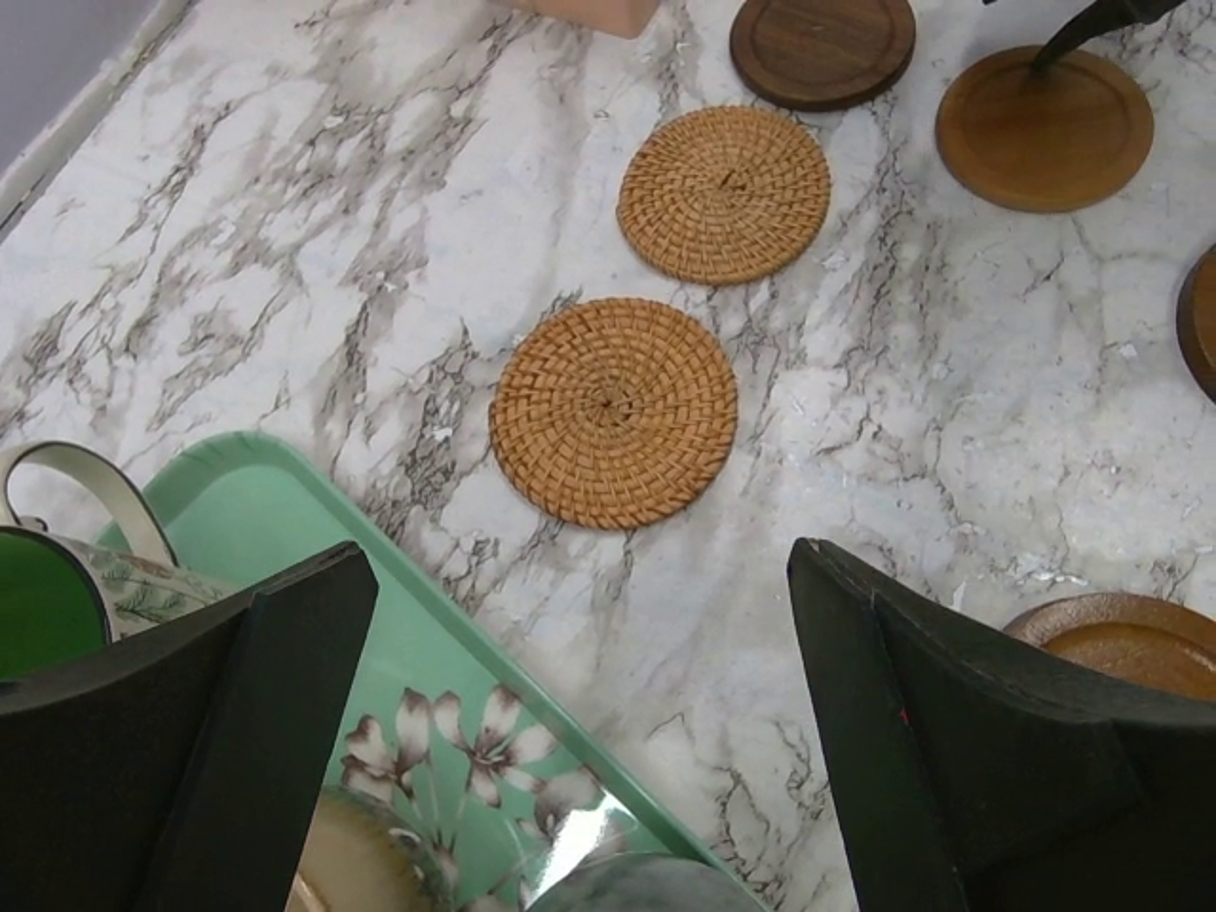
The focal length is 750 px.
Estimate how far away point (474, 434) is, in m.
0.33
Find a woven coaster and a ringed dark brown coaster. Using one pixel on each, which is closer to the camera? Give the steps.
Woven coaster: pixel (614, 413), depth ≈ 32.0 cm
Ringed dark brown coaster: pixel (808, 56), depth ≈ 36.4 cm
Depths: 32.0 < 36.4
Closer: woven coaster
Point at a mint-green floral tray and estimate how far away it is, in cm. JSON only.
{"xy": [449, 736], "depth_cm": 28.9}
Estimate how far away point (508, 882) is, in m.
0.27
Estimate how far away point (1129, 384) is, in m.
0.29
